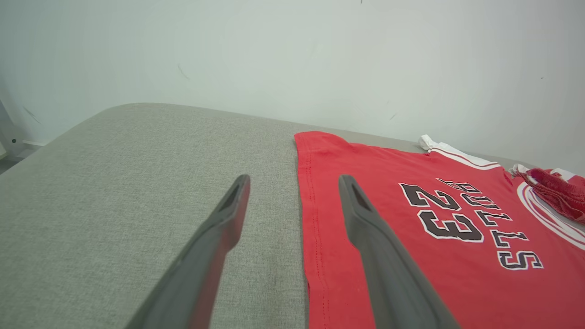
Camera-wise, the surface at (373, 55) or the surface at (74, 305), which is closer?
the surface at (74, 305)
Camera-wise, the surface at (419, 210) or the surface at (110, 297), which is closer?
the surface at (110, 297)
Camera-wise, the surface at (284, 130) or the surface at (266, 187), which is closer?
the surface at (266, 187)
